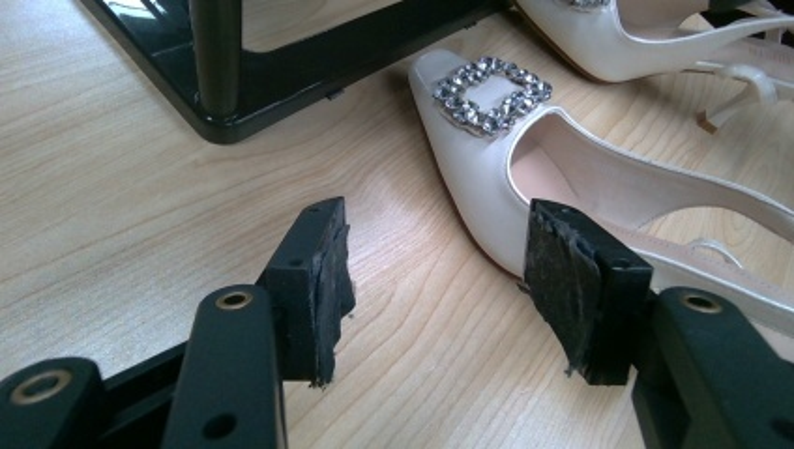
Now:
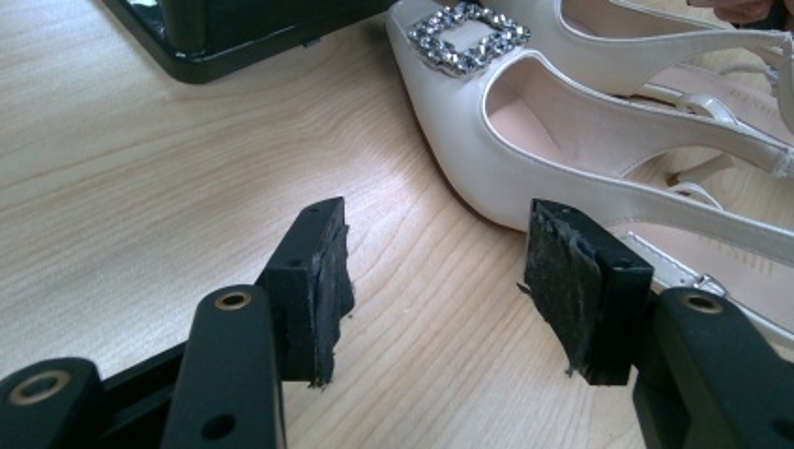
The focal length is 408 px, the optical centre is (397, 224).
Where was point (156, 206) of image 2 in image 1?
[193, 274]
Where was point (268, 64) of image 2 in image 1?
[295, 119]
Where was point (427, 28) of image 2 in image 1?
[452, 87]
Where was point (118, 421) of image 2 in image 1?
on the gripper
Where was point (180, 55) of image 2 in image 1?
[213, 119]
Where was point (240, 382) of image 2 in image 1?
on the gripper
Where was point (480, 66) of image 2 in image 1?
[504, 127]
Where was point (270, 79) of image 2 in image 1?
[297, 135]
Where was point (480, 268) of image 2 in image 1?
[503, 322]
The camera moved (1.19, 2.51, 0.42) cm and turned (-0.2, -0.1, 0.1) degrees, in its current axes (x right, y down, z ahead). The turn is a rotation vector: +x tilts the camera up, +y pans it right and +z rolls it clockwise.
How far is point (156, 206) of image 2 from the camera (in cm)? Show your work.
Match in image 1: (193, 274)
Lens distortion: small
With the camera's turn undone = (193, 274) rotated by (0.2, 0.1, -0.1) degrees = (194, 273)
Disparity in y = 273 − 206 = 67 px
Pixels from centre = 273 − 224 = 49 px
Depth = (focal length × move down − pixels from centre × move ahead) ÷ disparity = (408 × 2.51 − 49 × 0.42) ÷ 67 = (1024.08 − 20.58) ÷ 67 = 1003.5 ÷ 67 = 15.0 cm
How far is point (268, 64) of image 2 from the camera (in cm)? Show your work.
Match in image 1: (295, 119)
Lens distortion: small
With the camera's turn undone = (295, 119) rotated by (0.2, 0.1, -0.1) degrees = (295, 118)
Disparity in y = 118 − 64 = 54 px
Pixels from centre = 118 − 224 = -106 px
Depth = (focal length × move down − pixels from centre × move ahead) ÷ disparity = (408 × 2.51 − (-106) × 0.42) ÷ 54 = (1024.08 − (-44.52)) ÷ 54 = 1068.6 ÷ 54 = 19.8 cm
